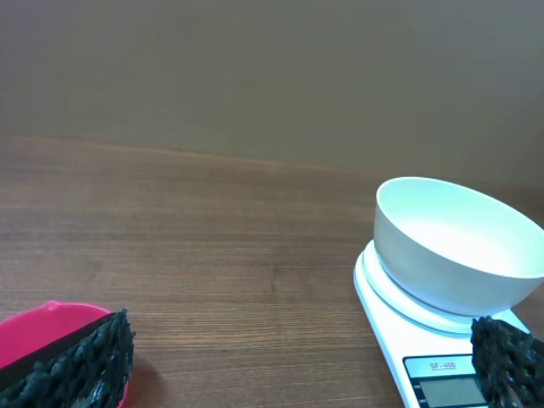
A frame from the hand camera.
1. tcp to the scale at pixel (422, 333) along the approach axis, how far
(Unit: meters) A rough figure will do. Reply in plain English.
The along-axis distance from the fingertips to the scale at pixel (422, 333) works out to 0.16 meters.
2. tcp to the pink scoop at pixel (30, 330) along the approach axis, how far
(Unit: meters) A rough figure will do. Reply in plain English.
The along-axis distance from the fingertips to the pink scoop at pixel (30, 330) works out to 0.10 meters.
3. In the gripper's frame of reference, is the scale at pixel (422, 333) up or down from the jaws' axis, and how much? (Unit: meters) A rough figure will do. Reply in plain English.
The TCP, moving up or down in the end effector's frame to center on the scale at pixel (422, 333), needs to go 0.16 meters down.
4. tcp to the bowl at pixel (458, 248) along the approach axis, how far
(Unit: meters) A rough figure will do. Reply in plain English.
The along-axis distance from the fingertips to the bowl at pixel (458, 248) works out to 0.27 meters.
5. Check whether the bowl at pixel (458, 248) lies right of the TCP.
Yes
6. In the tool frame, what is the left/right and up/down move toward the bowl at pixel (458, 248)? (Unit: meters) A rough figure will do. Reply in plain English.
To line the gripper up with the bowl at pixel (458, 248) in its own frame, it should move 0.16 meters right and 0.15 meters down.
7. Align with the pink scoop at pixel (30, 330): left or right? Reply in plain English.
The side of the gripper that the pink scoop at pixel (30, 330) is on is the left.
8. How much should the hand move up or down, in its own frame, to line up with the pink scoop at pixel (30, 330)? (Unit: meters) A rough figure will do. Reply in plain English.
The gripper's vertical error to the pink scoop at pixel (30, 330), expressed in its own frame, is 0.10 meters down.
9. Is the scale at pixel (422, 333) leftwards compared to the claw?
No
